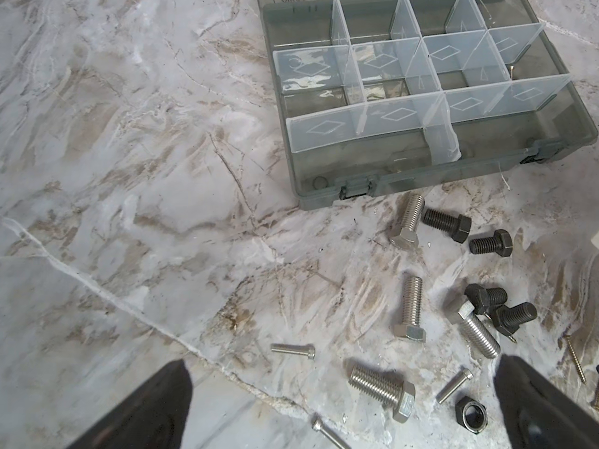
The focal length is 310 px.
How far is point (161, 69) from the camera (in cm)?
33.1
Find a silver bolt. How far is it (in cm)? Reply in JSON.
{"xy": [463, 377], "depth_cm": 26.0}
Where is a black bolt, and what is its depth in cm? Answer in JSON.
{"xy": [435, 218], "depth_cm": 29.6}
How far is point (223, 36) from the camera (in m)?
0.354
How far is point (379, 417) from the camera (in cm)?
24.8
